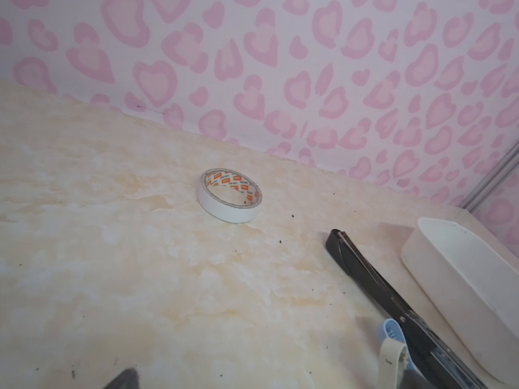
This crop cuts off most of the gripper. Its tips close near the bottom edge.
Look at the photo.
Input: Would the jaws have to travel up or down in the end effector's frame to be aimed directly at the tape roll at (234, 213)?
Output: down
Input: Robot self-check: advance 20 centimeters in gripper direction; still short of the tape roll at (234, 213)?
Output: yes
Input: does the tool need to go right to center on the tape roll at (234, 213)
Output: no
